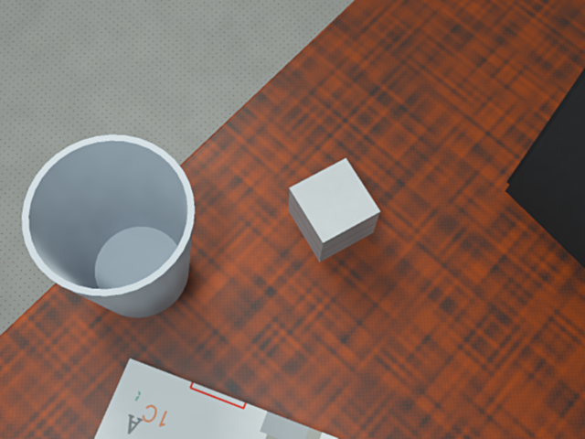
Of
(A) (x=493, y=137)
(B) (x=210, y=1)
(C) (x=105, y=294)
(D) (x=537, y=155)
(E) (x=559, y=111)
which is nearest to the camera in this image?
(C) (x=105, y=294)

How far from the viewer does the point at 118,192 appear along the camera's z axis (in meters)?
0.453

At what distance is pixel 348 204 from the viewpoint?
46.3 cm

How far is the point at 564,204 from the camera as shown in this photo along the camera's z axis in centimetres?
46.2

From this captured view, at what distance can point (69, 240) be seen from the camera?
444 millimetres

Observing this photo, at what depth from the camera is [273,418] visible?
1.425 feet

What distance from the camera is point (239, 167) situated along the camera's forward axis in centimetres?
50.9

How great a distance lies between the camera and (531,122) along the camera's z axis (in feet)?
1.716

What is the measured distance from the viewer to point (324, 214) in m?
0.460

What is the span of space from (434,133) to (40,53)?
3.955ft

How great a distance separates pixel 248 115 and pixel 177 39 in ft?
3.613

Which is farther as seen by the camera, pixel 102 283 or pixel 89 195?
pixel 102 283

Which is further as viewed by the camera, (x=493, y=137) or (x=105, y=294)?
(x=493, y=137)

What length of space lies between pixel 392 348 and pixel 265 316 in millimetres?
75

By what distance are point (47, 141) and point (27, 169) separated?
6.3 cm

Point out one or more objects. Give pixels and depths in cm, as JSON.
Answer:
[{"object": "cup", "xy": [112, 223], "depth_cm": 47.8}]

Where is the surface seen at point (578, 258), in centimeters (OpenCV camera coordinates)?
(16.8, 2.3, 48.9)

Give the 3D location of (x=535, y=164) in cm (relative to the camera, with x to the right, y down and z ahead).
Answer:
(13.4, -3.0, 45.9)
